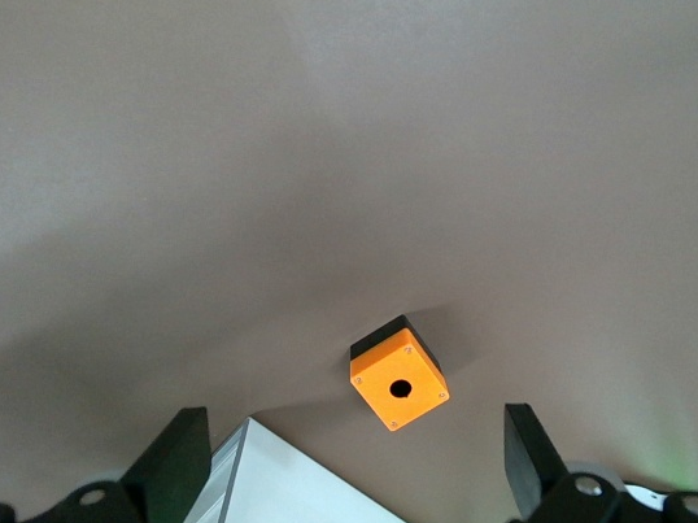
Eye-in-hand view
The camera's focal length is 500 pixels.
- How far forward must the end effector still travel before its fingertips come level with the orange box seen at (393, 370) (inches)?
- Around 12.6 inches forward.
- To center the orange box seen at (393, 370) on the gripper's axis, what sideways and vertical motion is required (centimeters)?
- The gripper should go 1.8 centimeters right and 11.6 centimeters down.
